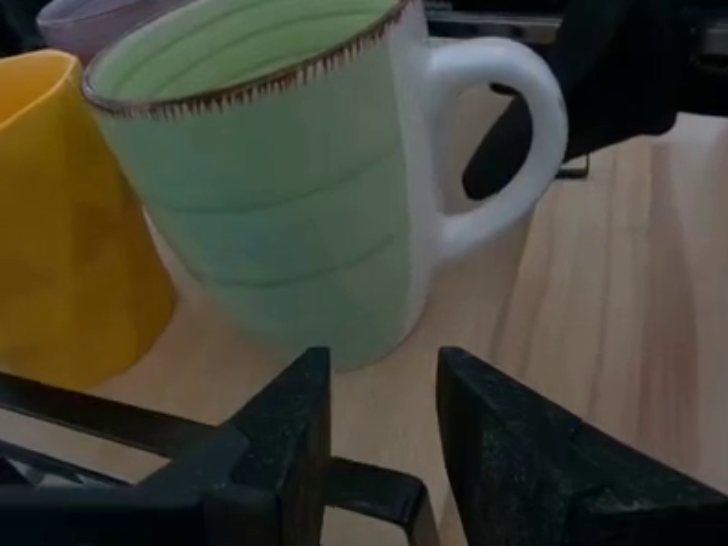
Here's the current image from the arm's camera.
To measure how far the ribbed pale purple mug at column 87, row 19 is from the gripper, holding the tape's zero end at the gripper, which way would the tape run as seen from the camera, left or right?
=> left
Were both items moved onto the same ray from the camera without changing their distances, which would be the occluder, the ribbed pale purple mug at column 87, row 19 or the white handle?
=> the white handle
After a horizontal mirror of the image, is the ribbed pale purple mug at column 87, row 19 found to the left or right of the green mug at column 271, row 96?
=> right
If a sensor reports each object's distance from the lens in meters, which reading would be higher, the white handle or the ribbed pale purple mug at column 87, row 19?
=> the ribbed pale purple mug
Which way should the camera turn, right or left, for the white handle to still be visible after whatever is at the centre of the current view has left the frame?
=> right
Sweeping your eyes across the image from right to left, which do you reach first, the white handle or the green mug at column 271, row 96?
=> the white handle
